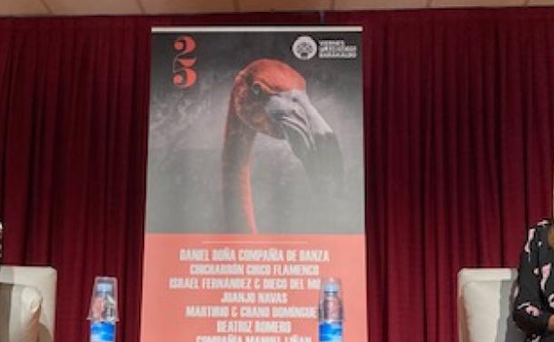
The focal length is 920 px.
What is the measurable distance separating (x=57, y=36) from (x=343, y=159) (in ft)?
7.09

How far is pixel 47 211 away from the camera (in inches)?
194

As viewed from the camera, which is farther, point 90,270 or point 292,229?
point 90,270

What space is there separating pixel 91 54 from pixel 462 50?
2.03 metres

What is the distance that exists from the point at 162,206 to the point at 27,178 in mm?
1537

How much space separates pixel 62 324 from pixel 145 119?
118 cm

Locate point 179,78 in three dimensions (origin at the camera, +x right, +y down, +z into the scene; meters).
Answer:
(-0.41, -0.38, 3.85)

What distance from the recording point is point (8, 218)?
4926 mm

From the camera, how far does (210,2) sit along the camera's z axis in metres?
4.91

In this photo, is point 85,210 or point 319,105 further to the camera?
point 85,210

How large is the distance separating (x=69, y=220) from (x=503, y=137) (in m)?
2.34

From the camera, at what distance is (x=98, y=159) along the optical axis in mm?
4991

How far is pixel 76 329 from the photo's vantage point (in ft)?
15.6

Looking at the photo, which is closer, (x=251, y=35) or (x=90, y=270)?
(x=251, y=35)

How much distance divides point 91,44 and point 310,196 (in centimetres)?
201

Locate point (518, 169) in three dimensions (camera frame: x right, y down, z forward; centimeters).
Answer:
(126, -1, 488)

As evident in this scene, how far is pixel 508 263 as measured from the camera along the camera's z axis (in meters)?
4.77

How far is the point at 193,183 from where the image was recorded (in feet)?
12.2

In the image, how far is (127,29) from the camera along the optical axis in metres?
5.14

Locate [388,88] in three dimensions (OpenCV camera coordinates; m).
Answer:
(0.60, -0.44, 5.03)

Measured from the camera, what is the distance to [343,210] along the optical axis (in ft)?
12.1
